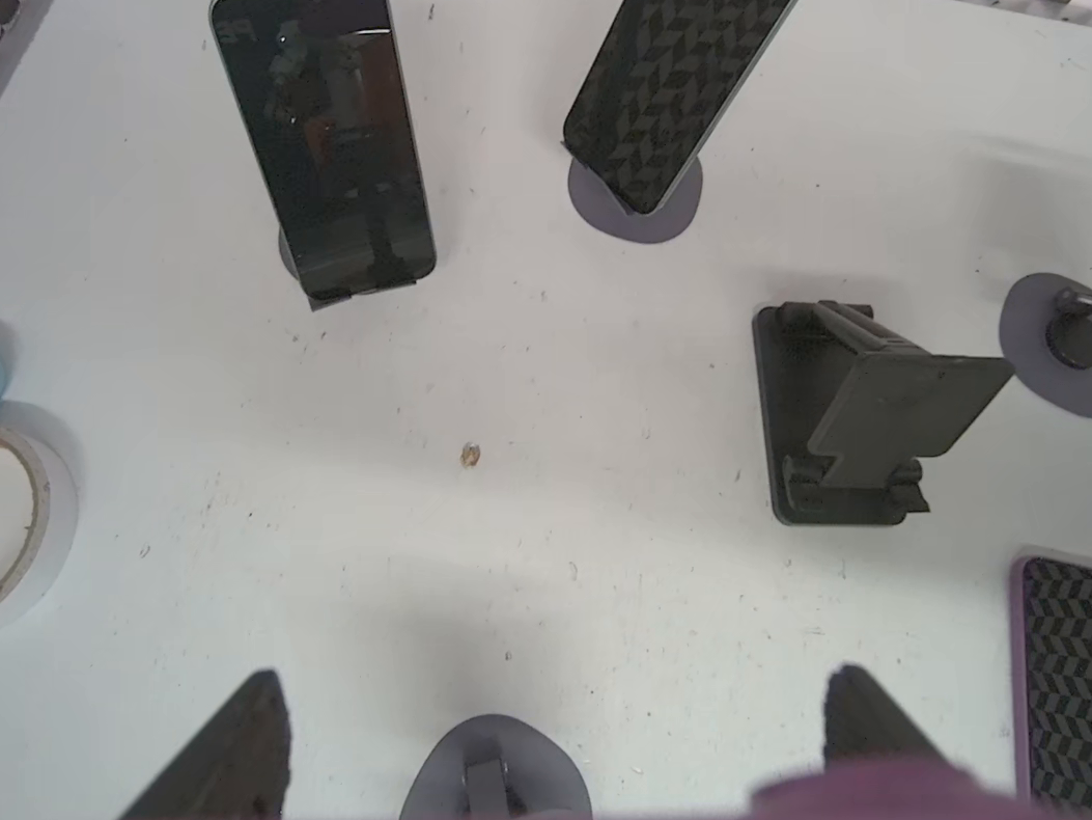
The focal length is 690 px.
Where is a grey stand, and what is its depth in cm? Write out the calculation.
Position in the image: (501, 775)
Edge pixels: (418, 772), (577, 767)
Apparent size = sqrt((577 - 418)^2 + (772 - 767)^2) = 159 px
Physical size: about 7.2 cm
Depth = focal length * physical size / apparent size = 690 * 7.2 / 159 = 31.2 cm
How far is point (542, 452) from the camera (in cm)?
37.4
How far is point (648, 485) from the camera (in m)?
0.373
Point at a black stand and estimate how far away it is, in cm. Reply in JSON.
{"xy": [867, 407], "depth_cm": 31.1}
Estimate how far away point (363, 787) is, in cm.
31.4
